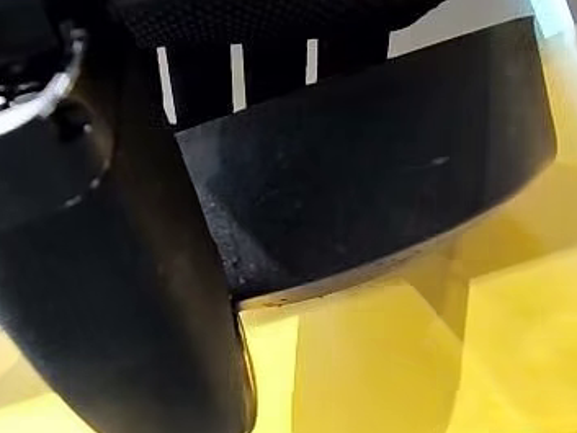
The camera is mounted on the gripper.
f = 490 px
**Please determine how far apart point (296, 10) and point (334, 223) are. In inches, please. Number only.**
1.4

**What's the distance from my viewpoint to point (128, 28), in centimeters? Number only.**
6.1

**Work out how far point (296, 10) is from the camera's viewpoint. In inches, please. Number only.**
2.7

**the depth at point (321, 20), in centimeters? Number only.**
7.3

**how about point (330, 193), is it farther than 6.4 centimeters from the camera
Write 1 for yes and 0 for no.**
1

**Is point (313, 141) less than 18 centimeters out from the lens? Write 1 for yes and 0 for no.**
1

